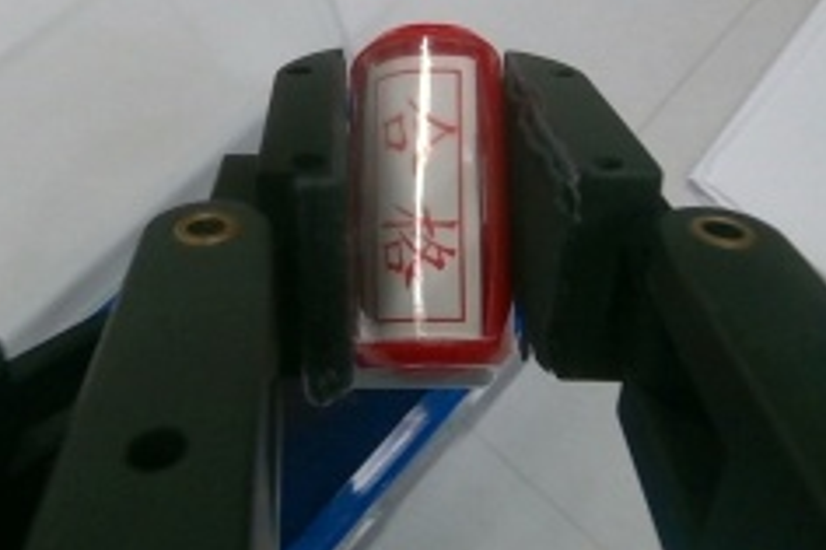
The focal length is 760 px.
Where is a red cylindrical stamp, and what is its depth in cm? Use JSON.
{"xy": [425, 75], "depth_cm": 10.5}
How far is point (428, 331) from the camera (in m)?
0.10
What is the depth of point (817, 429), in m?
0.06
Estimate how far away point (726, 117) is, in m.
0.24
